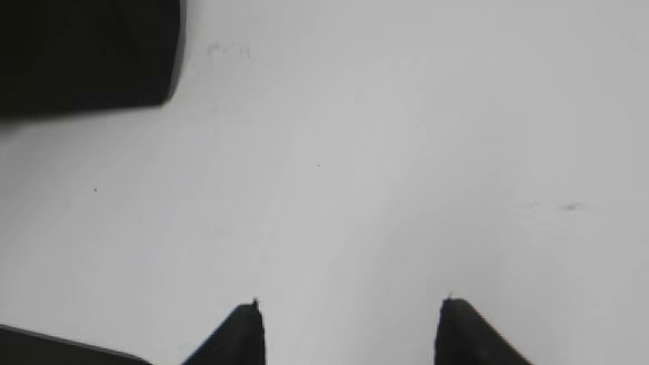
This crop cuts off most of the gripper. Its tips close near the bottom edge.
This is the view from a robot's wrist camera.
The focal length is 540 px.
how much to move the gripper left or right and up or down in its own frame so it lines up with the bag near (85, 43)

left: 16.4 cm; up: 3.8 cm

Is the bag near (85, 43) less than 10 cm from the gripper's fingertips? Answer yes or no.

no

